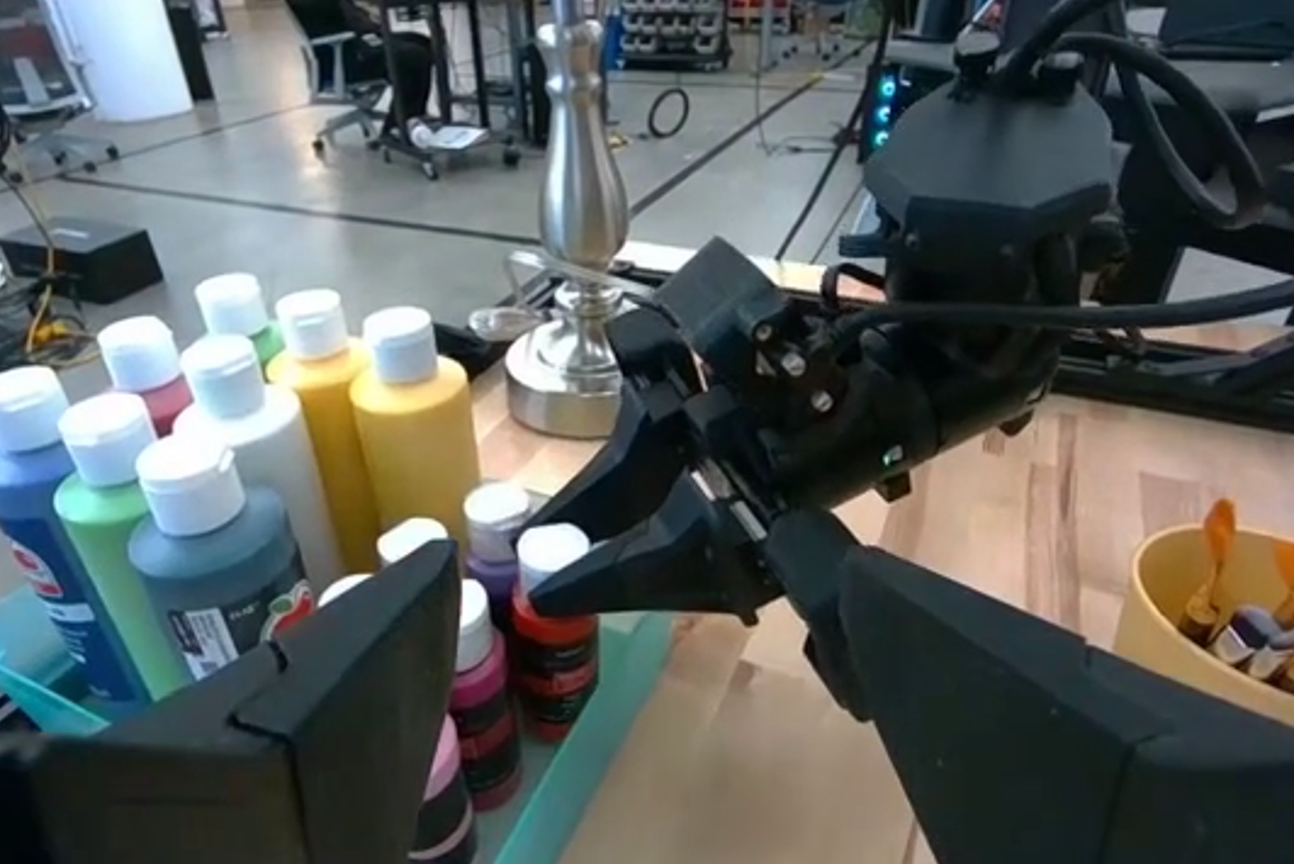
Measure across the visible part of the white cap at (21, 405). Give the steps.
Real size: about 3.1 cm
Endpoints: (6, 370), (39, 446)
Size in the image = sqrt((39 - 6)^2 + (446 - 370)^2) = 83 px
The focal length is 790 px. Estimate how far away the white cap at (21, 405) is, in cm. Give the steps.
Depth = focal length * real size / size in the image = 790 * 3.1 / 83 = 29.5 cm
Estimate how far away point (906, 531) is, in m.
0.441
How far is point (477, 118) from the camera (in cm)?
451.2
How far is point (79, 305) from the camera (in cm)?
295.5
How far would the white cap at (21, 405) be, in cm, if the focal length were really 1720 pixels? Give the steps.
Depth = focal length * real size / size in the image = 1720 * 3.1 / 83 = 64.2 cm
